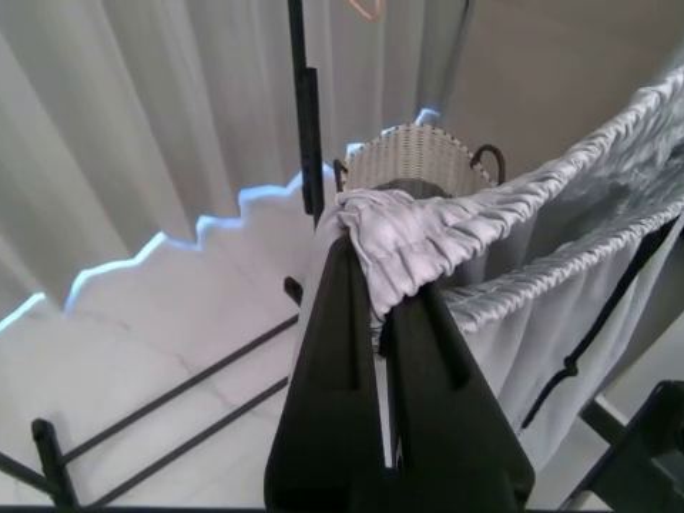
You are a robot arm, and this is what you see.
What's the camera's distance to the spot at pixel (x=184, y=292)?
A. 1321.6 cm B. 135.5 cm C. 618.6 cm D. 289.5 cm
B.
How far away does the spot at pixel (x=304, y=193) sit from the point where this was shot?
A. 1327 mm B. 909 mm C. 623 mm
B.
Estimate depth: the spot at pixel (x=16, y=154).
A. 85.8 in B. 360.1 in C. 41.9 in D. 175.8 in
C.
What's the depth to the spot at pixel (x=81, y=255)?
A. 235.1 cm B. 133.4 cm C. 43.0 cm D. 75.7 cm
B.
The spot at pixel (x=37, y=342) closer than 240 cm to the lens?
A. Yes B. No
A.
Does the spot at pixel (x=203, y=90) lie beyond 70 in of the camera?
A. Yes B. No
B.
